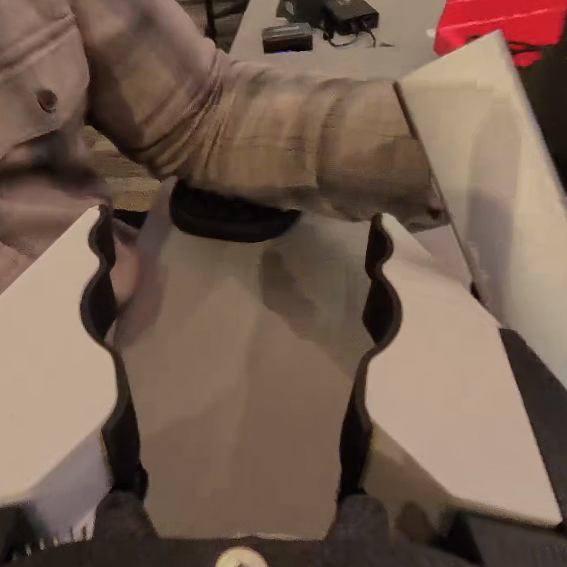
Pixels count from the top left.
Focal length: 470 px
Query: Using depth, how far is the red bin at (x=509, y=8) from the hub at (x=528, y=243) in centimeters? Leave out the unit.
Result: 56.5
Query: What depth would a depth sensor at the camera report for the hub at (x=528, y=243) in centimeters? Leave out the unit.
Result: 9.9
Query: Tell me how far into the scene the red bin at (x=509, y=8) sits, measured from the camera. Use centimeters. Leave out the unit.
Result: 53.2
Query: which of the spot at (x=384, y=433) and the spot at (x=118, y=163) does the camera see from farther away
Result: spot at (x=118, y=163)
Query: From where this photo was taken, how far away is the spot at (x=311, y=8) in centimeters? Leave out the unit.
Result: 80.2
